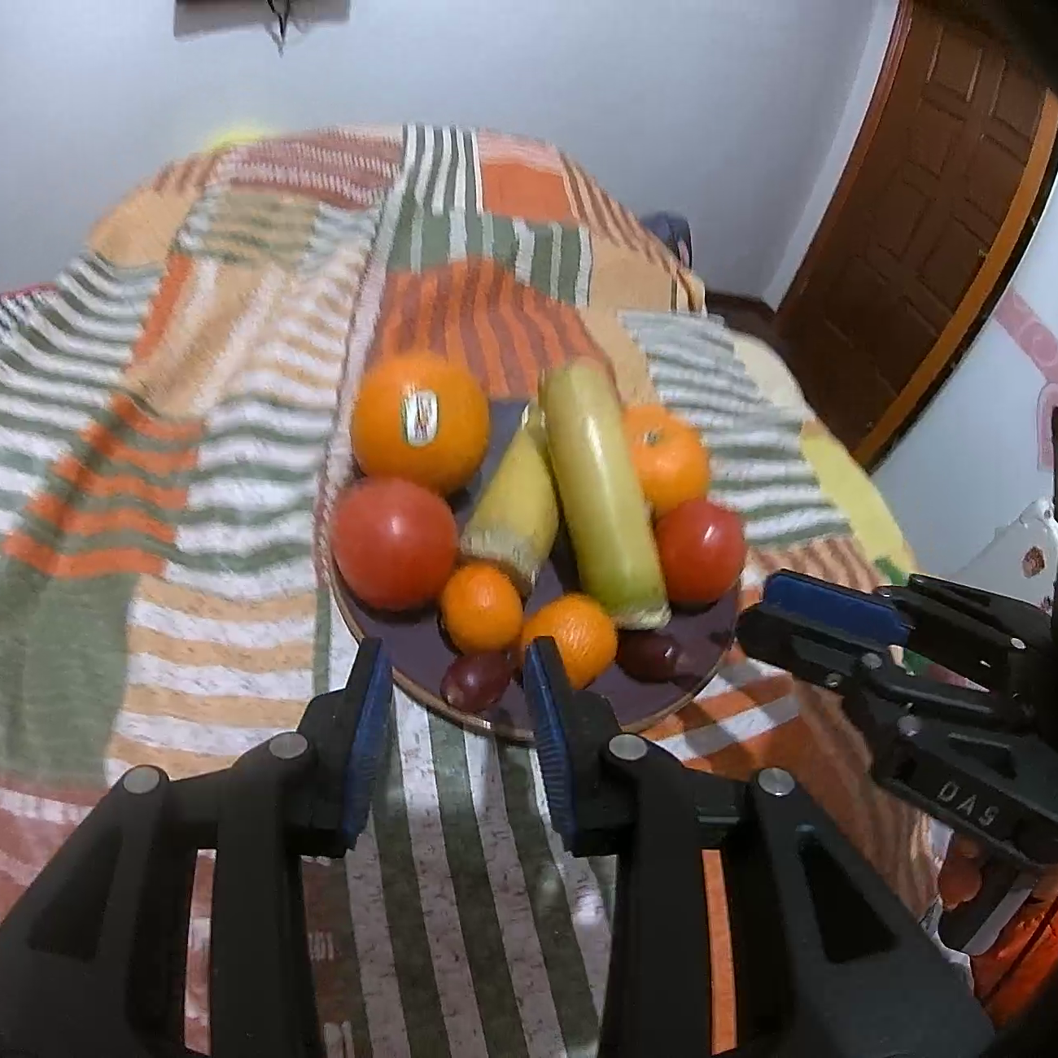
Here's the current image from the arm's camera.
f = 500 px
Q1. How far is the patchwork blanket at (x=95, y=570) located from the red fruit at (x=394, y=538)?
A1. 14.7cm

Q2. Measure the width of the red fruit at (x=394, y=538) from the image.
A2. 4.6cm

